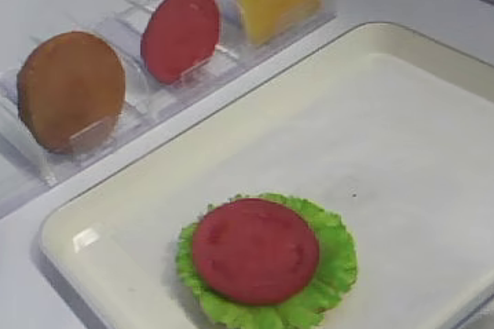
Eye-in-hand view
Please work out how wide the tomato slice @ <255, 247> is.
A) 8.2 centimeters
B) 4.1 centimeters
A
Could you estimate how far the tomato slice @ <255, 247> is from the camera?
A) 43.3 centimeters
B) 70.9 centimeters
A
